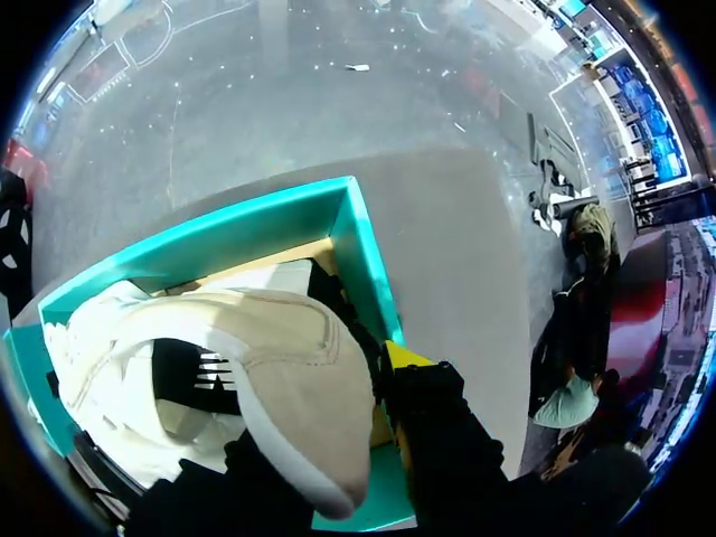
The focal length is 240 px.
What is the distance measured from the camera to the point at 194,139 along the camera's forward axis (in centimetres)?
91.1

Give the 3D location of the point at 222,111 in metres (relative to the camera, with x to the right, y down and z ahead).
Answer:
(-0.755, -0.803, 0.948)

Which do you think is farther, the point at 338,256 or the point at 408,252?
the point at 408,252

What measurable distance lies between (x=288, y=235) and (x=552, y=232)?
1942 mm

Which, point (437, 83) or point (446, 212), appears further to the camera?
point (437, 83)

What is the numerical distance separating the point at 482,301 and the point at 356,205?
261 mm

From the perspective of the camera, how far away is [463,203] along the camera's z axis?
11.92 inches

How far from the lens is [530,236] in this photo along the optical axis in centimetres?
130.9

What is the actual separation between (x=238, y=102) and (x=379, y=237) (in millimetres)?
1286

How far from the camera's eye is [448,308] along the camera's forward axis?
0.29 m

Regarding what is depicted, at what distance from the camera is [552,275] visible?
1337 millimetres

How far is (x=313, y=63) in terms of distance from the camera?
1.07m

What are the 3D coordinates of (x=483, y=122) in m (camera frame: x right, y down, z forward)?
(0.873, -0.960, 1.310)

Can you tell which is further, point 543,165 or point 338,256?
point 543,165

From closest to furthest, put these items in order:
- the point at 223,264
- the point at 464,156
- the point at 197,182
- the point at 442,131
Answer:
the point at 223,264
the point at 464,156
the point at 197,182
the point at 442,131

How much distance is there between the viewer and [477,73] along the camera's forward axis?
1381mm

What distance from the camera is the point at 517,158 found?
53.21 inches

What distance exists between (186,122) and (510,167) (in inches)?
81.76

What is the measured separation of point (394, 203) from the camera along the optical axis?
0.28 metres

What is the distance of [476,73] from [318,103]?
1.46 metres

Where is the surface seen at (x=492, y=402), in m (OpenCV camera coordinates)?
(0.221, 0.240, 0.297)

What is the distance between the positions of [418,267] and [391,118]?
1169 millimetres

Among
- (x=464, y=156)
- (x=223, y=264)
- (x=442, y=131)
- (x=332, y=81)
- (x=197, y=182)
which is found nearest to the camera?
(x=223, y=264)
